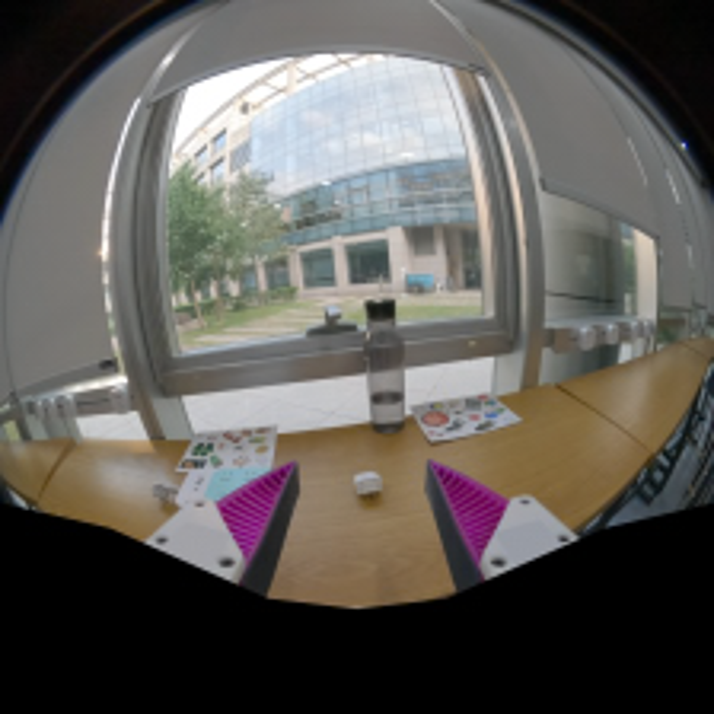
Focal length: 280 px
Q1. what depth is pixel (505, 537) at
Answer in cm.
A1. 6.9

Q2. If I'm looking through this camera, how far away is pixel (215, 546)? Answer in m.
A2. 0.065

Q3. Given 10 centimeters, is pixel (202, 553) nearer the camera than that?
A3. yes

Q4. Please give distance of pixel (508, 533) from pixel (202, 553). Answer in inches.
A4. 4.0

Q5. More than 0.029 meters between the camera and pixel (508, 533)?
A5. yes

